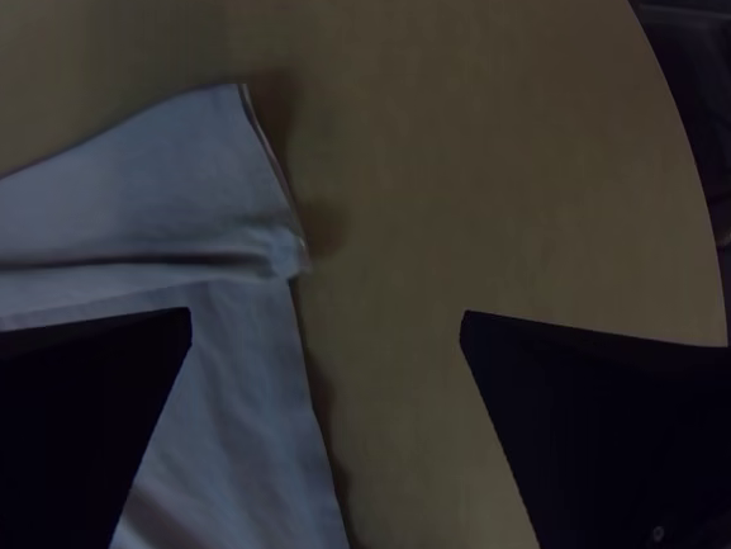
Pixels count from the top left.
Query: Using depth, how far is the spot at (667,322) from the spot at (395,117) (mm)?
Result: It comes to 242 mm.
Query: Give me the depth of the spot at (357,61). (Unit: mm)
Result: The spot at (357,61) sits about 258 mm away.
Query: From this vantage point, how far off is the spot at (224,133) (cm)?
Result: Roughly 24.4 cm from the viewpoint.
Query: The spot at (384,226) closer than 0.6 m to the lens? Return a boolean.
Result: True
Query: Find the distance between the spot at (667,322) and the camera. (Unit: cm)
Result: 26.0 cm.
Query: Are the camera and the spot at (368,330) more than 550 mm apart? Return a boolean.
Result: False
